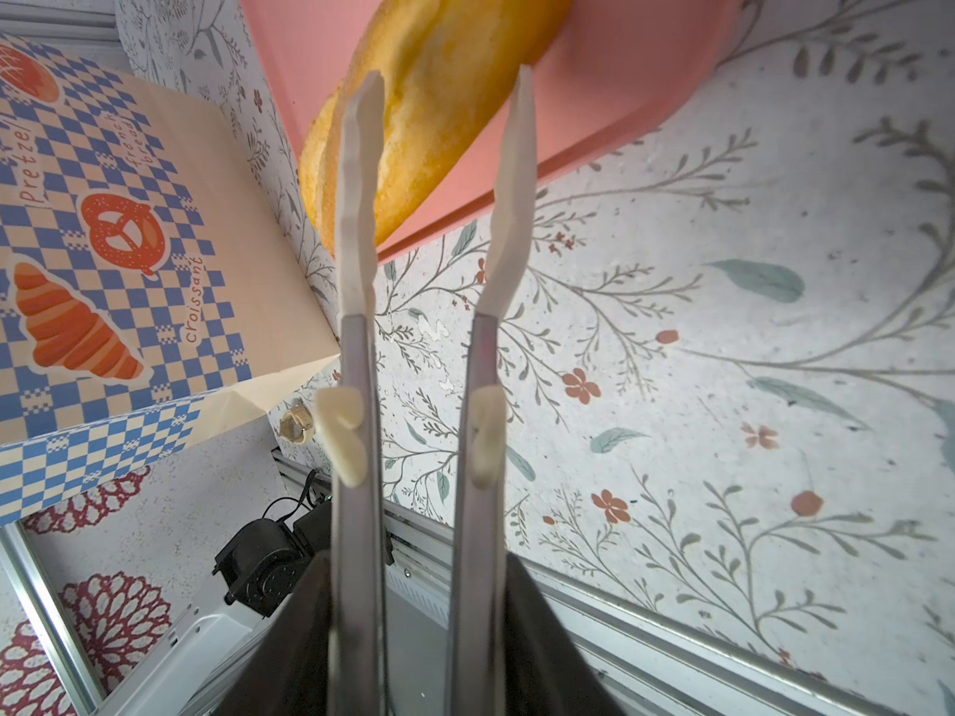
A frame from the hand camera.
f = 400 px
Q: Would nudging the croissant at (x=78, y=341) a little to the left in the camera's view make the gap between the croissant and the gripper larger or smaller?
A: larger
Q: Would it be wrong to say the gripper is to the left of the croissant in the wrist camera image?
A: yes
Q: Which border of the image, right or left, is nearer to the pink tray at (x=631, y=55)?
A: right
